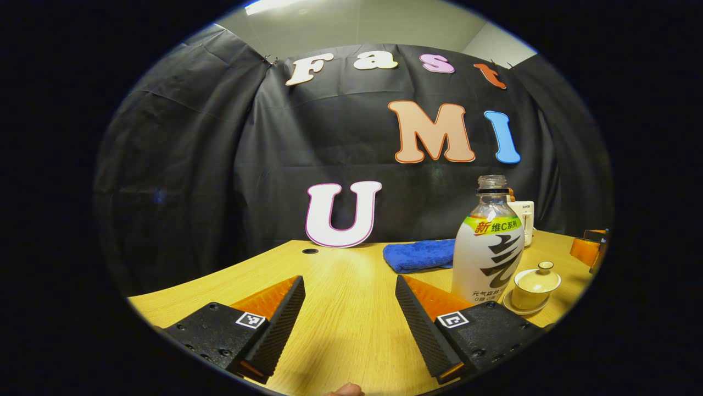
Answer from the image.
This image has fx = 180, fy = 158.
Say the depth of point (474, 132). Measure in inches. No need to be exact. Approx. 24 in
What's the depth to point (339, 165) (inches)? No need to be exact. Approx. 27 in
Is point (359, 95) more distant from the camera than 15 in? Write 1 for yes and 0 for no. 1
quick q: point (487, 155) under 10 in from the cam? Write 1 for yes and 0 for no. 0
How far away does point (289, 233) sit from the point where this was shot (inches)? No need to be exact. Approx. 27 in
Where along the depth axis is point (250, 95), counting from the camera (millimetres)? Approx. 649 mm
